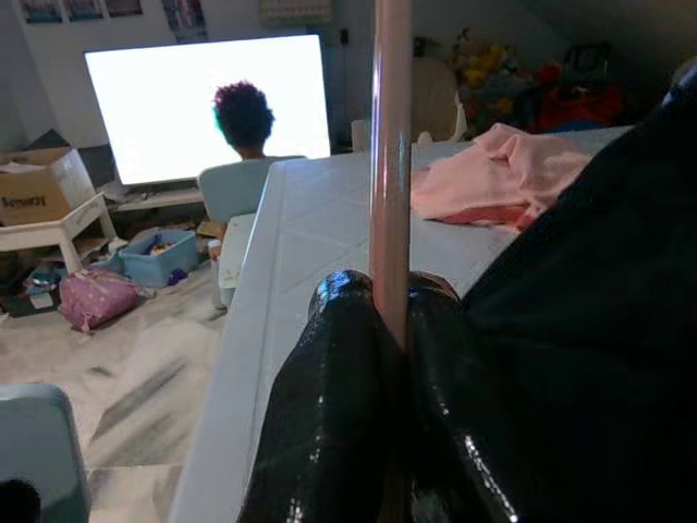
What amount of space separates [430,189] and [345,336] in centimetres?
44.8

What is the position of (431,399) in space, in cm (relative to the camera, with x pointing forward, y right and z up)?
(6.1, 1.1, -1.9)

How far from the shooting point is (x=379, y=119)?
8.0cm

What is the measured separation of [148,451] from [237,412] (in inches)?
45.22

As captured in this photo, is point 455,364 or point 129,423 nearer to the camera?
point 455,364

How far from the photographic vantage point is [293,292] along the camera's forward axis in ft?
1.090

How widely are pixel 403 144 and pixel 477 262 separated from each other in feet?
0.977

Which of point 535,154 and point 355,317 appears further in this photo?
point 535,154

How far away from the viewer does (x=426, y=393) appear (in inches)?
2.43

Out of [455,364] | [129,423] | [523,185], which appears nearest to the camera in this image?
[455,364]

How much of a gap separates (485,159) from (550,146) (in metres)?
0.062

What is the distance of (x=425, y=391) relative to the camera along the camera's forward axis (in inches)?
2.44

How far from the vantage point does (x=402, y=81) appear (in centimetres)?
7.9

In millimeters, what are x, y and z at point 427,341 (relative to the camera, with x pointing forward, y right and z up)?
(68, 11, -12)

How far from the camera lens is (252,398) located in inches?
8.77

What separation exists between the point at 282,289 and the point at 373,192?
0.270 metres

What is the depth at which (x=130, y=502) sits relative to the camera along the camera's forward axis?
1.029 m

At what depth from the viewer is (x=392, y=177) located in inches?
3.00

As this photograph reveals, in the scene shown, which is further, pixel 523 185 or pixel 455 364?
pixel 523 185

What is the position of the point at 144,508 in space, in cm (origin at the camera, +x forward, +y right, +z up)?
(101.3, -47.6, -56.8)

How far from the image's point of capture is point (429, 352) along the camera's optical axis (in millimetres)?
66

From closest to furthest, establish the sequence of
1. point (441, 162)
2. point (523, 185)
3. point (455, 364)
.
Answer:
1. point (455, 364)
2. point (523, 185)
3. point (441, 162)
